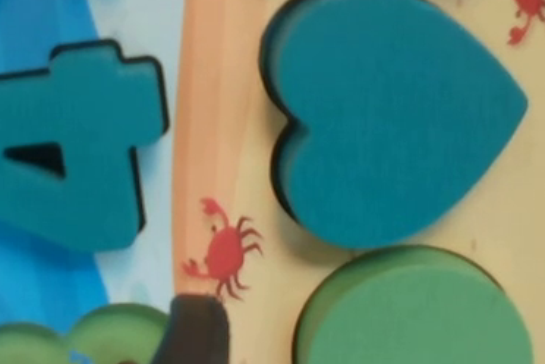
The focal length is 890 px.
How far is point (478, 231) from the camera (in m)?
0.131
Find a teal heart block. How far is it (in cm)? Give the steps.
Location: (402, 107)
Endpoints: (271, 24), (460, 197)
Apparent span = sqrt((460 - 271)^2 + (197 - 24)^2) = 256 px
True span ≈ 3.5 cm
Distance from the camera = focal length * true span / apparent span = 890 * 3.5 / 256 = 12.2 cm
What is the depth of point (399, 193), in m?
0.123
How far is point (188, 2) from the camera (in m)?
0.123
